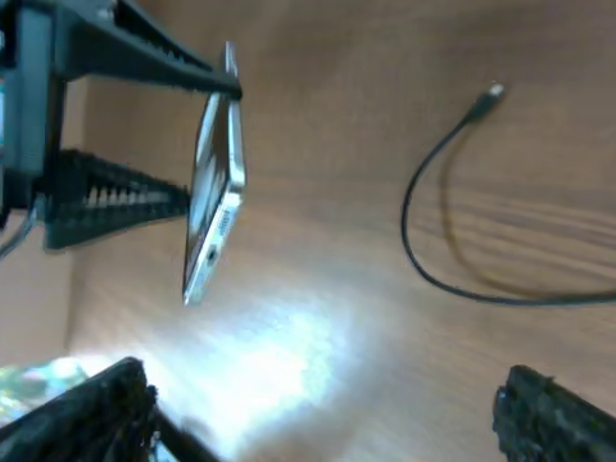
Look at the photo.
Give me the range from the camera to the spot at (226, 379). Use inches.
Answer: 18.9
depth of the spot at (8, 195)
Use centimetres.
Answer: 18.9
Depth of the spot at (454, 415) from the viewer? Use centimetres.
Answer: 28.8
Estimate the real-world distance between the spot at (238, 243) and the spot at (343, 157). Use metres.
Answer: 0.170
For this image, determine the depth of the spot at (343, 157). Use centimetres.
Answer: 36.8
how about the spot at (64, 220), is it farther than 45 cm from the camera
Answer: no
